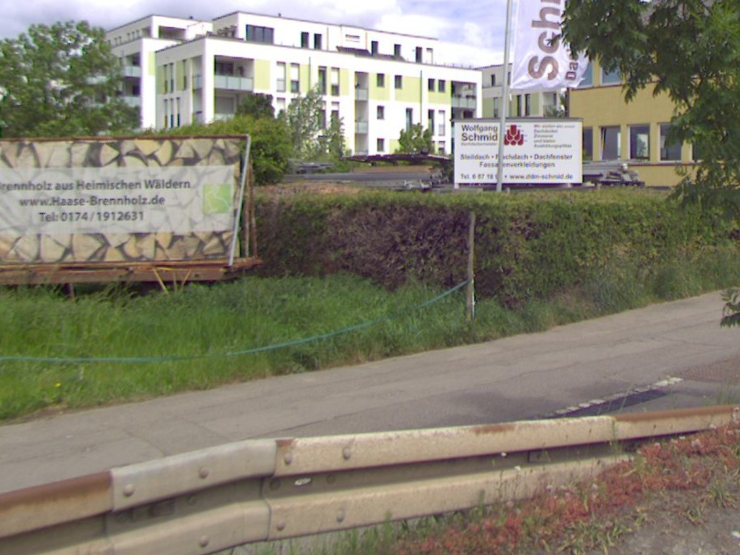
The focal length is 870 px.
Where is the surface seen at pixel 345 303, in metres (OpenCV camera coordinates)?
(-0.33, 0.36, 13.09)

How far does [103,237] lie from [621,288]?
29.0ft

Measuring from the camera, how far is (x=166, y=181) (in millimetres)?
15508

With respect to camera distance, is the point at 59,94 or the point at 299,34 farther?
the point at 299,34

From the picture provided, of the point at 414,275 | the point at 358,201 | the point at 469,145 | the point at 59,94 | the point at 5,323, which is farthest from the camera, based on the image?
the point at 59,94

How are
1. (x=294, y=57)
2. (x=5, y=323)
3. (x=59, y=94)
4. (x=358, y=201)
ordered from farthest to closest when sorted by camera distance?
(x=294, y=57) → (x=59, y=94) → (x=358, y=201) → (x=5, y=323)

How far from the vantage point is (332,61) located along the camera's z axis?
7392 centimetres

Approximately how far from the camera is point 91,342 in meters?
11.5

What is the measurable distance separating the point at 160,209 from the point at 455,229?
5199 mm

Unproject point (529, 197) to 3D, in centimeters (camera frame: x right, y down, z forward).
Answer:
(247, -118, 1328)

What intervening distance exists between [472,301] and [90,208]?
7.07m

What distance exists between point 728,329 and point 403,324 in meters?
4.56

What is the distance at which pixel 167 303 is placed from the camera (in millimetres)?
13940

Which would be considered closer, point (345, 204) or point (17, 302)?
point (17, 302)

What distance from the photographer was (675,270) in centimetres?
1503

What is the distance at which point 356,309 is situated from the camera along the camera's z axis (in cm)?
1228

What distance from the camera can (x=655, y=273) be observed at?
1500 centimetres

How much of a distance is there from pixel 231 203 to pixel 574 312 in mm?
6126

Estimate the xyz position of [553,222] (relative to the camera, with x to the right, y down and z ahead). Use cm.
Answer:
(288, -81, 1343)

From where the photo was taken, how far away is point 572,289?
45.6 ft

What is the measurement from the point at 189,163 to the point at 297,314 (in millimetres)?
4479

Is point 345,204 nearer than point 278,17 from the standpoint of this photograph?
Yes

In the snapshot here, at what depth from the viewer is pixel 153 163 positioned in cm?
1548
